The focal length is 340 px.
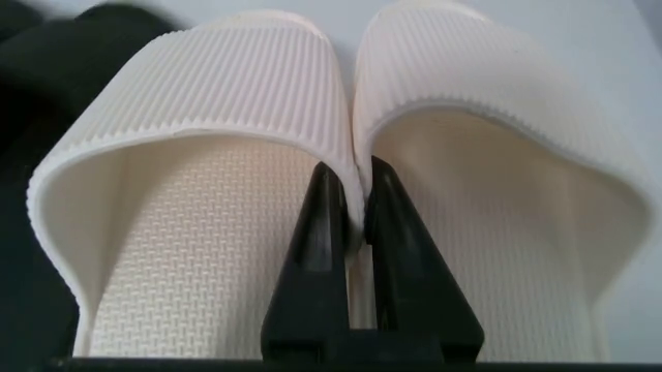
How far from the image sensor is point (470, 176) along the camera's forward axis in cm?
14.7
